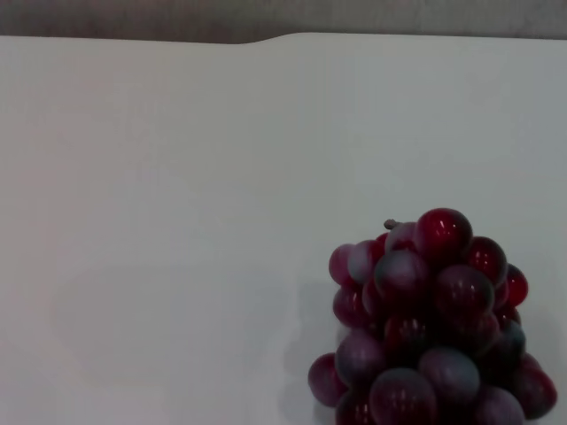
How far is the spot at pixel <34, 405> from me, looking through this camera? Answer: Roughly 23.0 cm
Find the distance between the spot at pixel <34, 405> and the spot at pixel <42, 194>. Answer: Roughly 13.9 cm
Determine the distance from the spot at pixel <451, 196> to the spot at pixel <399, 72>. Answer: Roughly 13.6 cm
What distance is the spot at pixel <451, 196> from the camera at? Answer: Roughly 31.6 cm
